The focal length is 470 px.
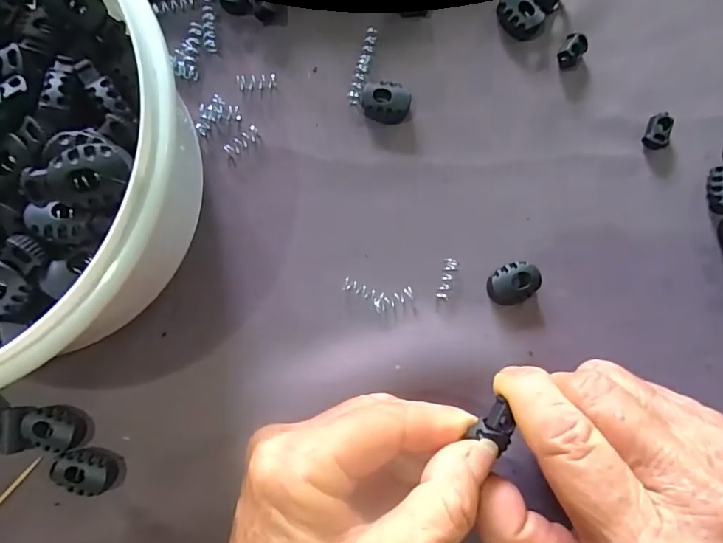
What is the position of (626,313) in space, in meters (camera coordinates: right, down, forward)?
(0.116, 0.018, 0.204)

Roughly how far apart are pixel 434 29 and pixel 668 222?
140mm

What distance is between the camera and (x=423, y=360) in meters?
0.200

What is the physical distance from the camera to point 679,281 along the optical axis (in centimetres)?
20.8

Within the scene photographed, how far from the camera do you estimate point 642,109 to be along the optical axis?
21.7 cm

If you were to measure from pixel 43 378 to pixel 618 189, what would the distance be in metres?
0.270

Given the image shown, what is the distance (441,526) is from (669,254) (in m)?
0.157

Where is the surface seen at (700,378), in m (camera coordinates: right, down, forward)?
(0.149, 0.047, 0.206)

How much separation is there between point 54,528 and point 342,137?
209mm

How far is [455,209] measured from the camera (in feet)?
0.698

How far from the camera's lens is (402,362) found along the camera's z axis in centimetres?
19.9

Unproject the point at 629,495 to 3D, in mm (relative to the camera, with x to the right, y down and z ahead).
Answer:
(77, 65, 135)

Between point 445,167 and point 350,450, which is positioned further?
point 445,167

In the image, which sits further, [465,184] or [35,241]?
[465,184]

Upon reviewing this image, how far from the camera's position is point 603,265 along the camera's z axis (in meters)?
0.208

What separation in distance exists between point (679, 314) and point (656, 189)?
57 mm

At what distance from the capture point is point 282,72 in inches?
8.53

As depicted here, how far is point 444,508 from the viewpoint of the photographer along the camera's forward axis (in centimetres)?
14.7

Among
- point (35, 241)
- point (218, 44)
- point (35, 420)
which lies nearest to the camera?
point (35, 241)

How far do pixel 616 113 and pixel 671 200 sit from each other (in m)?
0.047

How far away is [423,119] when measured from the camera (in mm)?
216

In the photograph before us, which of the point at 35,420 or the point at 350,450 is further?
the point at 35,420

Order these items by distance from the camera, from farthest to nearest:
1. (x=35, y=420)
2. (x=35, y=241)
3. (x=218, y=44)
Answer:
(x=218, y=44), (x=35, y=420), (x=35, y=241)
